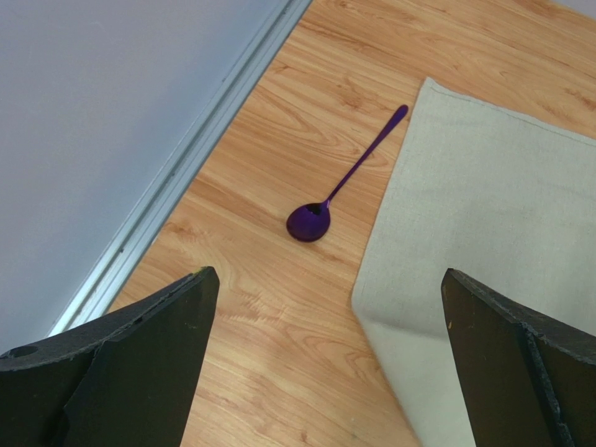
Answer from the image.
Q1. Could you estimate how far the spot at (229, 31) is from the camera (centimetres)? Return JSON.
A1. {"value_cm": 47.6}

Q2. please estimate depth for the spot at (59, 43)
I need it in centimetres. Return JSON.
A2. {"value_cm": 29.8}

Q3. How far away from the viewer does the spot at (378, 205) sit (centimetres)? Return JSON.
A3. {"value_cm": 42.7}

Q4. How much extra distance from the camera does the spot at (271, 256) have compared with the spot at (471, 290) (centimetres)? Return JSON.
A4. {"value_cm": 29.6}

